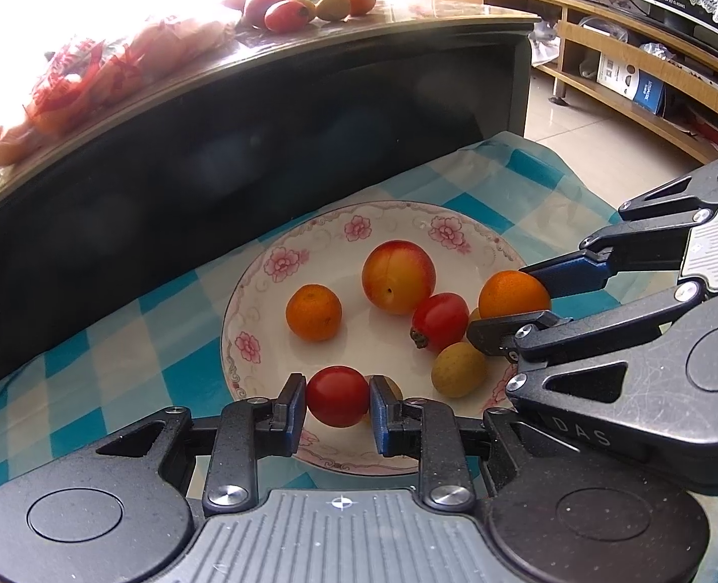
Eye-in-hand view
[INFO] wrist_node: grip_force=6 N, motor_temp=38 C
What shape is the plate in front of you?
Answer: Round, like a disc
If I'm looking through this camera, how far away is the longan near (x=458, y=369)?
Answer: The z-distance from the camera to the longan near (x=458, y=369) is 6.7 inches.
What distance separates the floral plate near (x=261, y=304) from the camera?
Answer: The range from the camera to the floral plate near (x=261, y=304) is 8.7 inches.
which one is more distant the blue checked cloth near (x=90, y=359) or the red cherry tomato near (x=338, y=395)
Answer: Ranking the blue checked cloth near (x=90, y=359) and the red cherry tomato near (x=338, y=395) by depth, the farther comes out as the blue checked cloth.
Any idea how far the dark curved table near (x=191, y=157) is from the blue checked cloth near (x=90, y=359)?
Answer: Straight-line distance, the dark curved table near (x=191, y=157) to the blue checked cloth near (x=90, y=359): 6.6 inches.
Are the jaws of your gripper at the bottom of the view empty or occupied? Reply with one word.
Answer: Occupied
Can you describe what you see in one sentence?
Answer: Two black grippers reach over a white plate with pink flowers that holds several small fruits, on a blue and white checked cloth, with one gripper around a red fruit and the other at an orange one.
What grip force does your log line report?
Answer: 6 N
